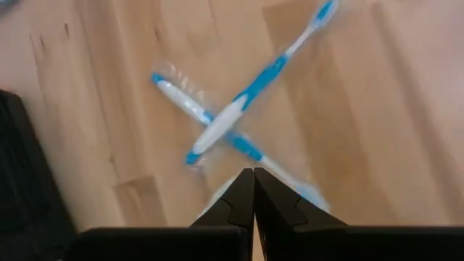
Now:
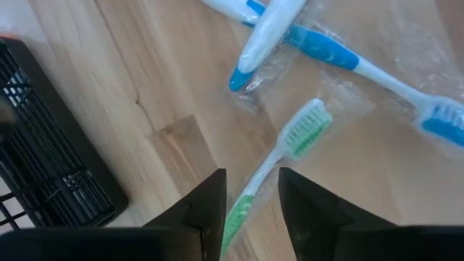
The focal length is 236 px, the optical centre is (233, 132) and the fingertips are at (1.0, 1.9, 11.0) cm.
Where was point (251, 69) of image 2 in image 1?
[201, 152]
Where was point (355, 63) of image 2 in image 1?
[260, 157]
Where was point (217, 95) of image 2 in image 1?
[174, 164]
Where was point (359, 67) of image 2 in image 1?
[262, 160]
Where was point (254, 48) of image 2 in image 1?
[204, 140]
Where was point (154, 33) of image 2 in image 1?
[137, 115]
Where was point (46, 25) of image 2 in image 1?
[45, 85]
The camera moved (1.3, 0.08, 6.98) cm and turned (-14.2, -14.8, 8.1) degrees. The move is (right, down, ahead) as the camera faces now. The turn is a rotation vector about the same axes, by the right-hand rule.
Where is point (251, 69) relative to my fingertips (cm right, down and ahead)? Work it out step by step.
Match in image 1: (201, 152)
Lens distortion: small
Without the rotation = (201, 152) rotated by (14.2, 14.8, -8.1) degrees = (261, 93)
Parallax in y = 93 − 69 = 24 px
Pixels from centre = 93 − 132 = -39 px
Depth = (focal length × move down − pixels from centre × move ahead) / parallax = (236 × 0.08 − (-39) × 6.98) / 24 = (18.88 − (-272.22)) / 24 = 291.1 / 24 = 12.1 cm
Right of the camera = (x − centre x) × depth / focal length = (251 − 233) × 12.1 / 236 = 0.9 cm
Down from the camera = (y − centre y) × depth / focal length = (69 − 132) × 12.1 / 236 = -3.2 cm
Offset = (right, down, depth) − fingertips = (0.9, -3.2, 12.1) − (1.0, 1.9, 11.0) = (-0.1, -5.1, 1.1) cm
Would closing now pinch that exact spot? no
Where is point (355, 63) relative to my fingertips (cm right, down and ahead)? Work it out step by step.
Match in image 1: (260, 157)
Lens distortion: small
Without the rotation = (260, 157) rotated by (14.2, 14.8, -8.1) degrees = (325, 89)
Parallax in x = 325 − 355 = -30 px
Pixels from centre = 325 − 233 = 92 px
Depth = (focal length × move right − pixels from centre × move ahead) / parallax = (236 × 1.3 − 92 × 6.98) / (-30) = (306.8 − 642.16) / (-30) = -335.36 / (-30) = 11.2 cm
Right of the camera = (x − centre x) × depth / focal length = (355 − 233) × 11.2 / 236 = 5.8 cm
Down from the camera = (y − centre y) × depth / focal length = (63 − 132) × 11.2 / 236 = -3.3 cm
Offset = (right, down, depth) − fingertips = (5.8, -3.3, 11.2) − (1.0, 1.9, 11.0) = (4.8, -5.2, 0.2) cm
Would closing now pinch that exact spot? no
